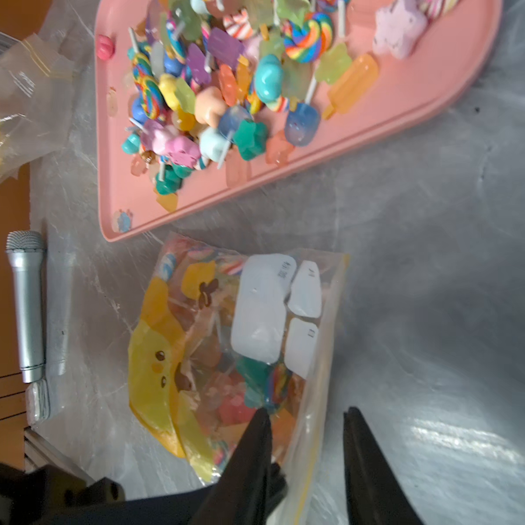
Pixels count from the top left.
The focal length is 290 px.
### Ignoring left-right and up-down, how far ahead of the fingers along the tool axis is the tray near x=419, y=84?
9.3 cm.

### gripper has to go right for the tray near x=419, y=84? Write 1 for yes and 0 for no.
1

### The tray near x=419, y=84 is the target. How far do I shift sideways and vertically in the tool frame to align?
5.1 cm to the right, 9.3 cm up.

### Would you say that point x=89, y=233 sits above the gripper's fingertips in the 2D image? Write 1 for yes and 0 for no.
1.

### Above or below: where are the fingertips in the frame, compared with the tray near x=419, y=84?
Below.

